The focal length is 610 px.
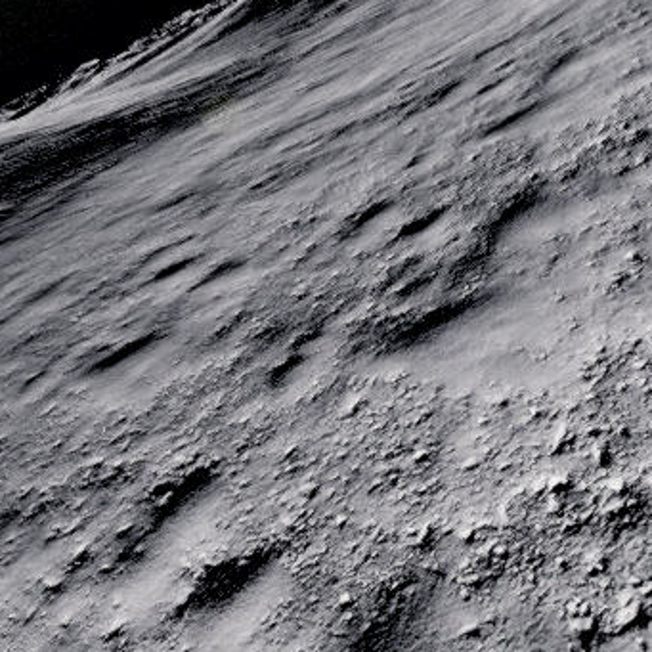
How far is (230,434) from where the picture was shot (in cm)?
527

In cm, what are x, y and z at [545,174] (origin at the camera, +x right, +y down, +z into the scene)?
(226, -157, 613)

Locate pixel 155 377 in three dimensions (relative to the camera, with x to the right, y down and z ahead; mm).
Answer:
(-1809, 498, 6682)

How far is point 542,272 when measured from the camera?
500 centimetres

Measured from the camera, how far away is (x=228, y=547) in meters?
4.29

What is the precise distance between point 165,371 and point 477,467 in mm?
3901

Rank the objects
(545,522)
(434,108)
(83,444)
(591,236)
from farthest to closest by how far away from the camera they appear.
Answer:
(434,108), (83,444), (591,236), (545,522)

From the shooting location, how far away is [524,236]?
5507mm

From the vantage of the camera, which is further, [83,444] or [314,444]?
[83,444]

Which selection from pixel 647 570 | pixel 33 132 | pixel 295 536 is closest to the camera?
pixel 647 570

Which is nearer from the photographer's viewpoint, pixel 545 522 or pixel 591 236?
pixel 545 522

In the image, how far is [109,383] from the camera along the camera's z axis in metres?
7.05

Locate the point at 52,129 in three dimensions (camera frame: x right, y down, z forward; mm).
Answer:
(-11619, -8389, 24821)

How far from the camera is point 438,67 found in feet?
38.1

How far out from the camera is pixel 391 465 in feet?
13.6

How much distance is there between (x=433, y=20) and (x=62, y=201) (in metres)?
11.2

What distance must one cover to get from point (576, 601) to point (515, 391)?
1.41 metres

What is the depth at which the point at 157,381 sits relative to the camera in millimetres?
6597

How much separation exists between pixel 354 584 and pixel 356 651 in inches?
13.8

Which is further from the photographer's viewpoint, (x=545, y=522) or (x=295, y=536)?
(x=295, y=536)

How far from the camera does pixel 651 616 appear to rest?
9.11ft

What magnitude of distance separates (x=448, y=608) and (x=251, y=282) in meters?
4.94

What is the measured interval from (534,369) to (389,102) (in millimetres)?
8464
